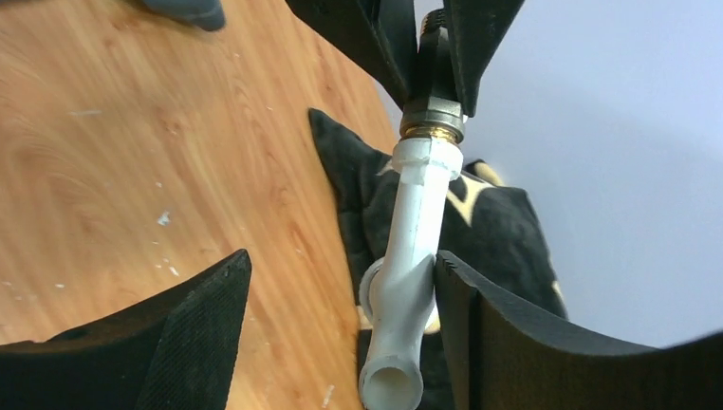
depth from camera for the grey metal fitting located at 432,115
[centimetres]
Its depth is about 15.3 centimetres.
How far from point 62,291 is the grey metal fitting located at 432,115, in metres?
That's roughly 0.252 metres.
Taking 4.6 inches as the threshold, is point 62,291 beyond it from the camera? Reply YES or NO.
YES
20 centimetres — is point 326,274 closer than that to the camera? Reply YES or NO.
NO
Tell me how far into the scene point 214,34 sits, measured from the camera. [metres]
About 0.415 metres.
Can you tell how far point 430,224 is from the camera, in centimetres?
The depth is 14.9 centimetres.
